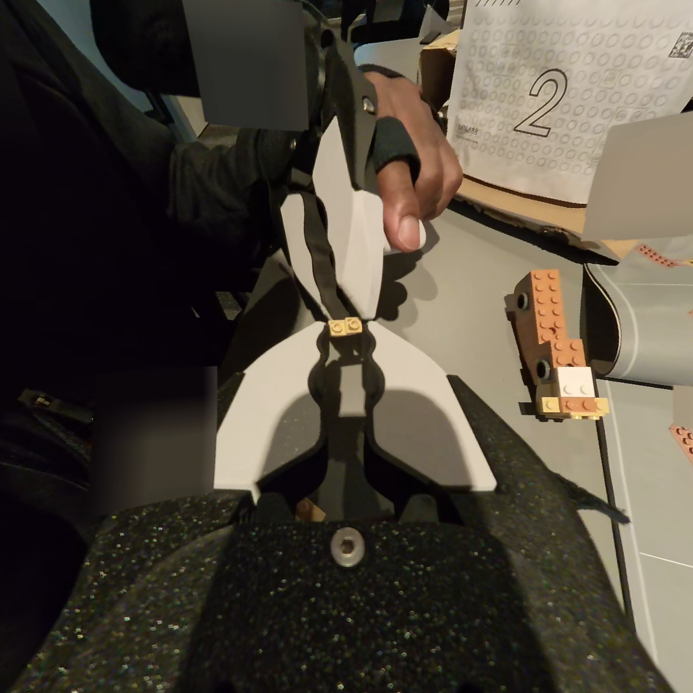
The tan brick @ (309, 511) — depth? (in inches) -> 6.3in
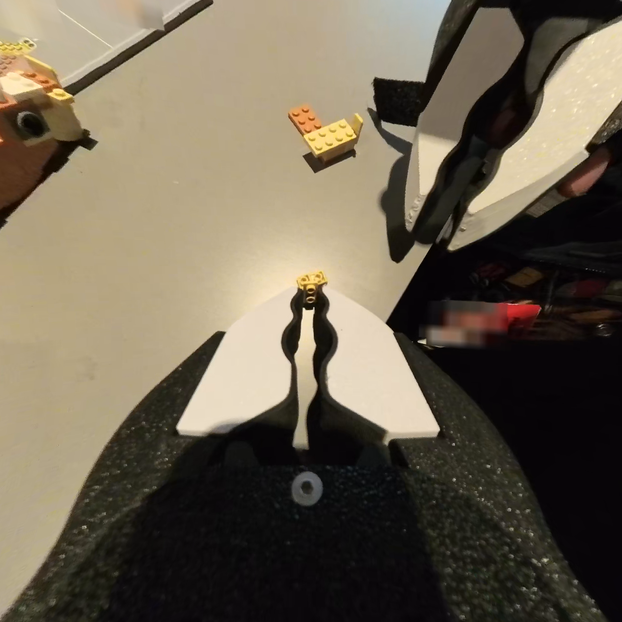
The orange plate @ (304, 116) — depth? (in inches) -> 7.2in
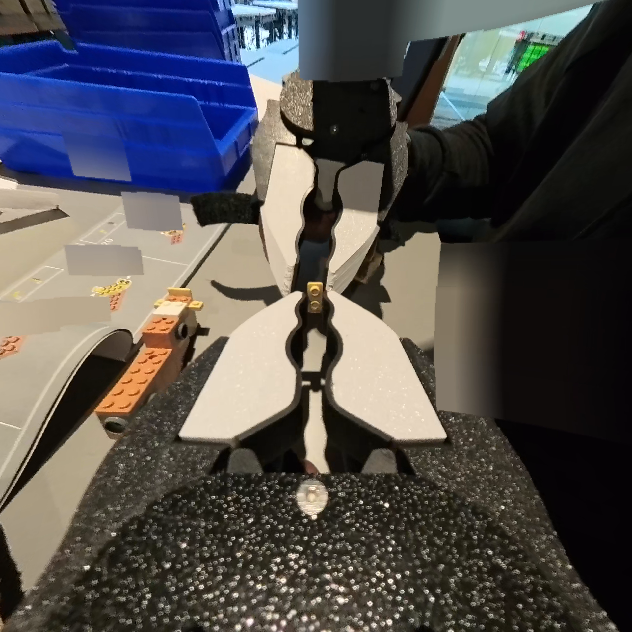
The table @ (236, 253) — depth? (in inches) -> 10.8in
